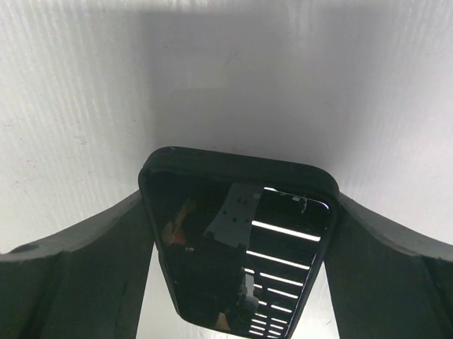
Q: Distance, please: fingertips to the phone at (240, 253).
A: 2.9 centimeters
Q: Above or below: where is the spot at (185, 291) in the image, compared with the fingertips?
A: below
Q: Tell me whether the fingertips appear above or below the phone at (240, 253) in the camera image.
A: above
